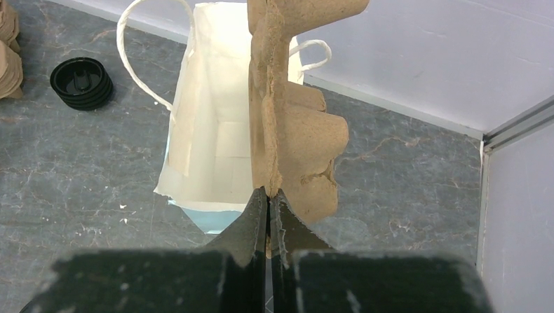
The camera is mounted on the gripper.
How far is pixel [44, 22] from where the picture was taken (millimeters)? Roughly is fine. Write numbers in words.
Answer:
Six hundred twenty-five millimetres
Estimate the distance that separates pixel [272, 220] and pixel [434, 182]. Use millimeters. Roughly is fine. Write numbers in words.
Answer:
Five hundred fifty-four millimetres
How far away does pixel [434, 182] sit from the point where this was shot (millimeters)? Roughly is fine. Write numbers in words.
Answer:
Five hundred sixty-nine millimetres
Tell me if pixel [283, 52] is beyond 52 millimetres from the camera.
Answer:
Yes
